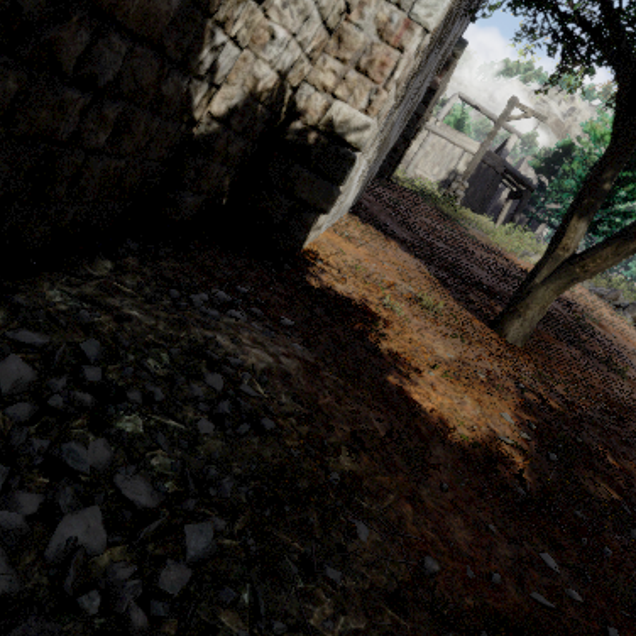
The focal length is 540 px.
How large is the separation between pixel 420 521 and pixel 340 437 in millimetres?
721

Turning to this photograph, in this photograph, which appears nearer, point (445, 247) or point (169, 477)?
point (169, 477)

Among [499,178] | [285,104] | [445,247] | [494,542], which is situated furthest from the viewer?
[499,178]

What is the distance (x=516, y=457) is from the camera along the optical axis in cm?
497

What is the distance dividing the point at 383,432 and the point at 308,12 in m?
3.89

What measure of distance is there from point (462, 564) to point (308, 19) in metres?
4.75

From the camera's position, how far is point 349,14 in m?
5.90

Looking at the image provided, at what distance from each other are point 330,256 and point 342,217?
2620mm

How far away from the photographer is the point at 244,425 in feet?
11.0

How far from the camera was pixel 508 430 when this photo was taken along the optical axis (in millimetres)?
5342

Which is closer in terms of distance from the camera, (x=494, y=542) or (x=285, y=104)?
(x=494, y=542)

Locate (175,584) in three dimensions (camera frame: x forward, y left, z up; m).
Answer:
(2.32, 0.58, -1.06)

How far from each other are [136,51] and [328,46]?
129 inches

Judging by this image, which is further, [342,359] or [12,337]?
[342,359]

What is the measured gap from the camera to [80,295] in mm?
3715

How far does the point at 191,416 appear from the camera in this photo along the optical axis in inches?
129

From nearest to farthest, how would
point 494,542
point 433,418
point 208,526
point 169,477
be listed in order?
point 208,526, point 169,477, point 494,542, point 433,418

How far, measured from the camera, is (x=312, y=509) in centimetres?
318

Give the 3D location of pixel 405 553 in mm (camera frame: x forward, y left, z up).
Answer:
(3276, -493, -1323)

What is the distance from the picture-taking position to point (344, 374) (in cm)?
451

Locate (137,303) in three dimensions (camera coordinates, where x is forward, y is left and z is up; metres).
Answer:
(4.00, 1.34, 0.12)

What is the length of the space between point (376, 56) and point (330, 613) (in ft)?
18.0

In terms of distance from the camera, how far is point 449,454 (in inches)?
176
